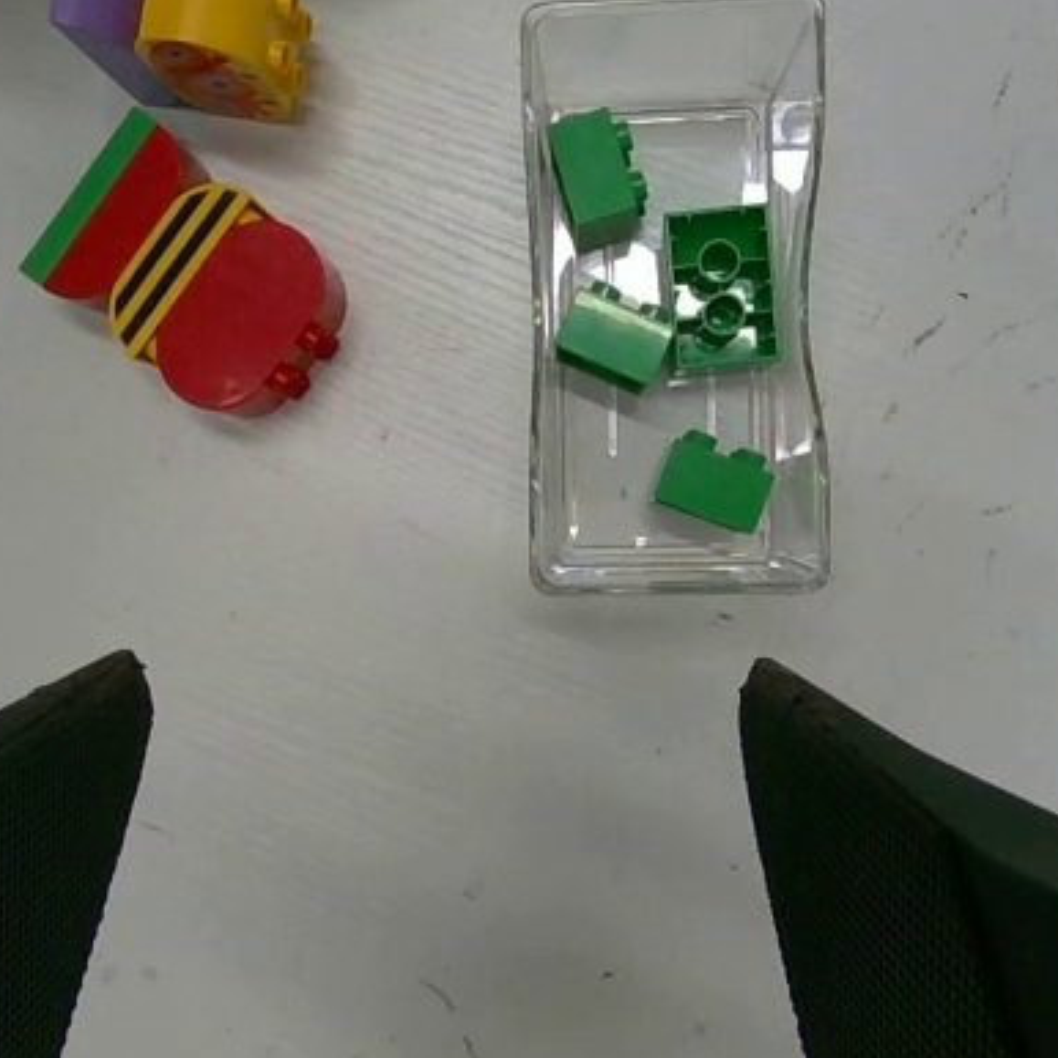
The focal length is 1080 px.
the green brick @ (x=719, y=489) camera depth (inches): 12.6
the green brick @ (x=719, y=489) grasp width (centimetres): 2.0
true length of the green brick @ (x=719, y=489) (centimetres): 3.1
